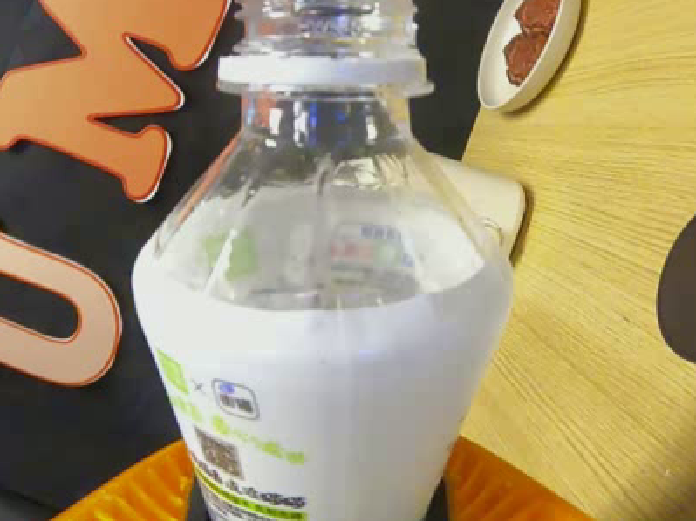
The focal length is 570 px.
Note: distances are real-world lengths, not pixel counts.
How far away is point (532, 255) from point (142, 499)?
36.1 cm

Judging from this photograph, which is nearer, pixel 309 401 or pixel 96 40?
pixel 309 401

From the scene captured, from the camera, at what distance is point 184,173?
699 millimetres

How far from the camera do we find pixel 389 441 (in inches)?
3.24

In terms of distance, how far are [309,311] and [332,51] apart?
0.135 ft

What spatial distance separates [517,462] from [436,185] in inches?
12.35

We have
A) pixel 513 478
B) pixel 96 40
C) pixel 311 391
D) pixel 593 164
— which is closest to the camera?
pixel 311 391

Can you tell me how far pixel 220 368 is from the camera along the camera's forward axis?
7.4 cm

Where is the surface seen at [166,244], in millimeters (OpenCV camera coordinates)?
(-27, -2, 82)

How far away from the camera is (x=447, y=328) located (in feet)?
0.250

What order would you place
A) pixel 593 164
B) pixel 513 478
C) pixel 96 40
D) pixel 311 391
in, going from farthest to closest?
pixel 96 40 → pixel 593 164 → pixel 513 478 → pixel 311 391

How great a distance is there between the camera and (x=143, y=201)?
707 mm

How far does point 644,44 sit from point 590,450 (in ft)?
1.059

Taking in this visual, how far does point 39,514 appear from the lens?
2.506ft

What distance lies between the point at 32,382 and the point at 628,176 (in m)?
0.841

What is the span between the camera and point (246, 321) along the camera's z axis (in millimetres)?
72

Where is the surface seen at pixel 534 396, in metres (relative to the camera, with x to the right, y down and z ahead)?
(0.122, 0.104, 0.352)

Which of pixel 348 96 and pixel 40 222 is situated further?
pixel 40 222

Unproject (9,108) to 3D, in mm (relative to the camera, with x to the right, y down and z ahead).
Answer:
(-469, -228, 666)

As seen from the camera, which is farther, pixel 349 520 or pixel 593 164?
pixel 593 164

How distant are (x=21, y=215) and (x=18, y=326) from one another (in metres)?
0.196

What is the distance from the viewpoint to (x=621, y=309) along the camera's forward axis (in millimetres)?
310

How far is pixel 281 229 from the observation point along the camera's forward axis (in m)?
0.077
